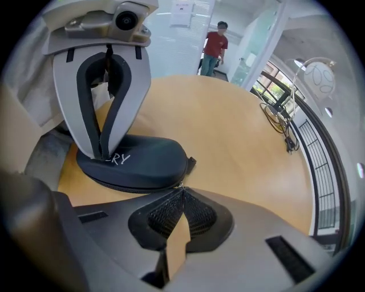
Looking at this photo, is pixel (165, 184) or pixel (245, 107) farther from where the picture was taken? Reply in plain English.
The more distant is pixel (245, 107).

How far is pixel (221, 100) to pixel (192, 110) (mm)? Reply in plain English.
About 135 mm, straight-line.

Could you figure out which of pixel (219, 71) and pixel (221, 100) is farther away? Reply in plain English.
Pixel (219, 71), it's more distant.

Relative to the camera, is pixel (184, 94) farther off than pixel (254, 148)?
yes

Say the depth of pixel (192, 110). Report lengths in mm. Reply in plain English.
The camera is 205 mm from pixel (192, 110).

Roughly how far is pixel (219, 71) from pixel (165, 184) in the actual scene (mm)? Reply in plain English.
I get 4441 mm.

